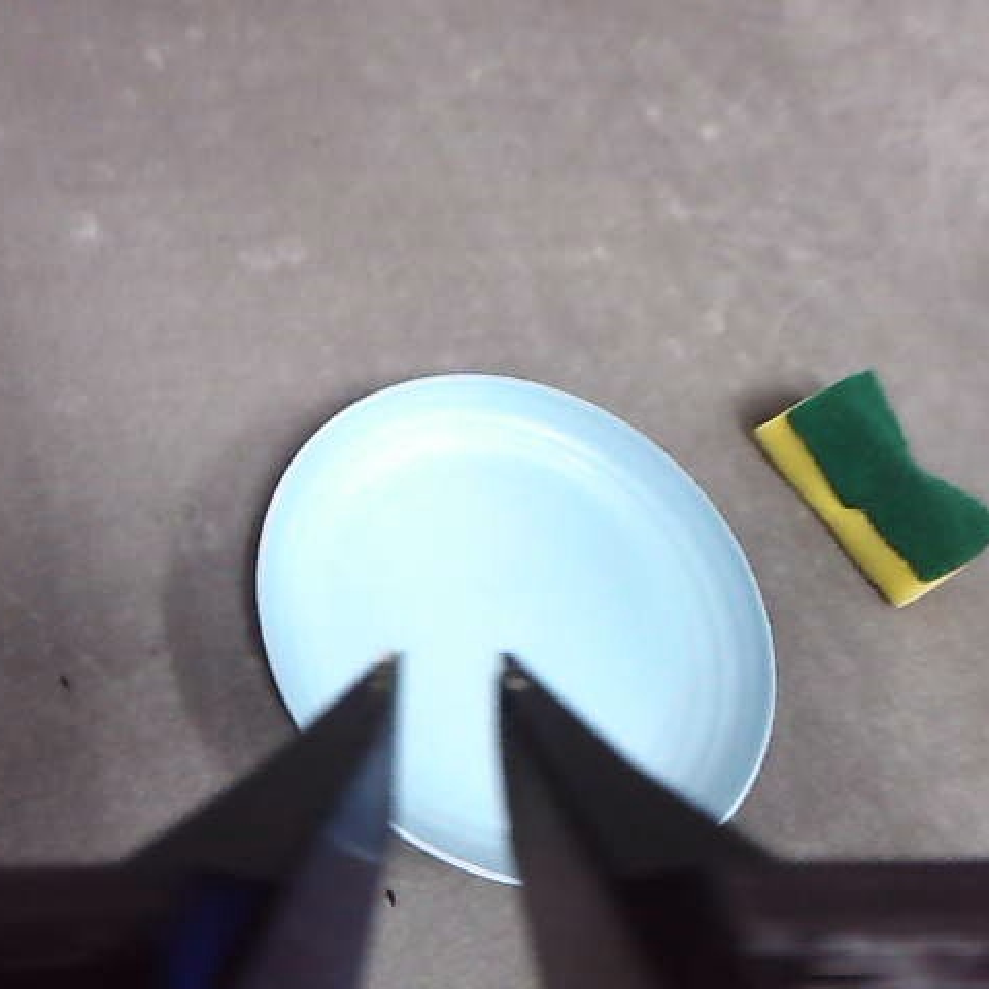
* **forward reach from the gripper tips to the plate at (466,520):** 23.2 cm
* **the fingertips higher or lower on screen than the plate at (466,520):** lower
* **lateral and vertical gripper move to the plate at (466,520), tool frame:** right by 0.7 cm, down by 6.8 cm
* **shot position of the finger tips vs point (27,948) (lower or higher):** higher
